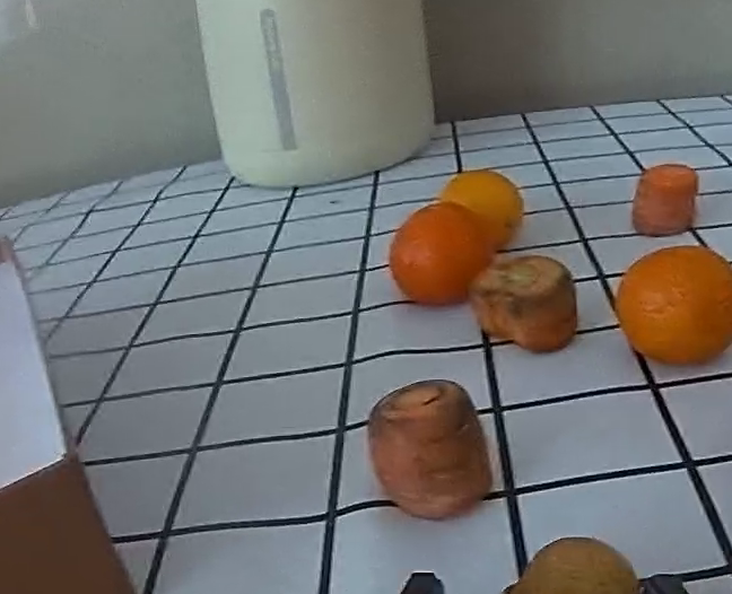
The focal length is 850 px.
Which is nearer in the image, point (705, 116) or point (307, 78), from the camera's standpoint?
point (307, 78)

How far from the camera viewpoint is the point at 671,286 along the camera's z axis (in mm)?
237

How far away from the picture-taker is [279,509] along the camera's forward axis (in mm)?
222

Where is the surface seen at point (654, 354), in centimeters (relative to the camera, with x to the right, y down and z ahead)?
(8.6, 1.7, 24.3)

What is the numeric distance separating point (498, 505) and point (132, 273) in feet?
0.868

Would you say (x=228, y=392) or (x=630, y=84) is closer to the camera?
(x=228, y=392)

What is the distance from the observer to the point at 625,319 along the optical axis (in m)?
0.247

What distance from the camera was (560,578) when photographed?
0.471 feet

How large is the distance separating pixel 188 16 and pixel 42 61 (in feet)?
0.404

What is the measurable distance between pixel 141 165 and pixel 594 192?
1.209 ft

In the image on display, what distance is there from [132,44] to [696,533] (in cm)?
54.6

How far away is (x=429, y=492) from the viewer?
7.90 inches

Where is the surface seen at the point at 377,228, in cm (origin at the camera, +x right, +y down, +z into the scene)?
(0.5, -3.3, 40.8)

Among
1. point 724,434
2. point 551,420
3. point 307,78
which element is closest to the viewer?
point 724,434

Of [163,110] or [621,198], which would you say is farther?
[163,110]

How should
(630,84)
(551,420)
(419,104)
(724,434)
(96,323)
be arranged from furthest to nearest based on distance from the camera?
(630,84) → (419,104) → (96,323) → (551,420) → (724,434)

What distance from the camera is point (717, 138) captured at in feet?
1.507

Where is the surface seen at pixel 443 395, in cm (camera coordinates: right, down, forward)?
(1.9, 2.4, 20.4)

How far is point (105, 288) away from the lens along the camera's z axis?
1.324 feet

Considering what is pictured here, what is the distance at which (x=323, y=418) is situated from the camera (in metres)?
0.261

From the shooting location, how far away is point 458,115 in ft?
1.971

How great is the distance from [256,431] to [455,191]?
0.467 ft

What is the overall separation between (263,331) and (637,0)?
397 millimetres
